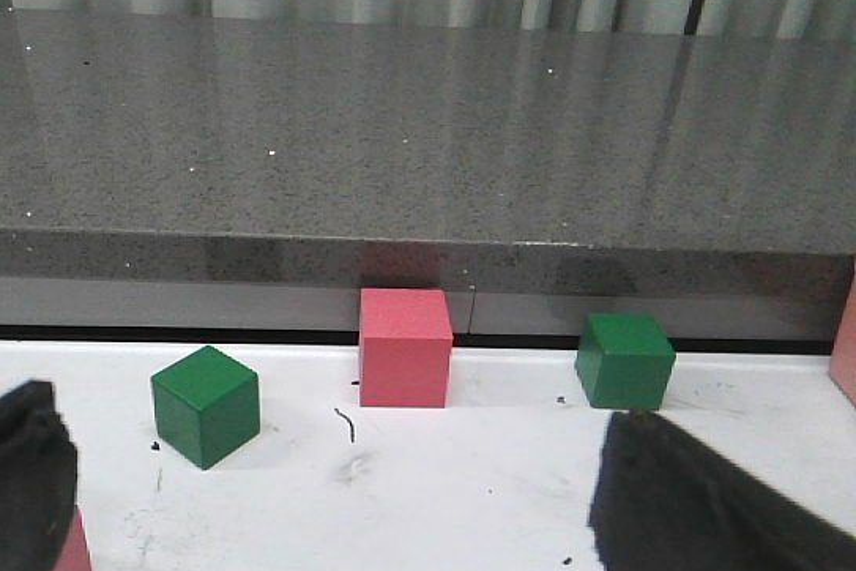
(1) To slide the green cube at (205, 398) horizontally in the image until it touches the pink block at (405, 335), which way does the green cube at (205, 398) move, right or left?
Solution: right
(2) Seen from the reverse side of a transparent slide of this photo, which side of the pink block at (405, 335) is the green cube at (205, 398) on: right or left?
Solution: right
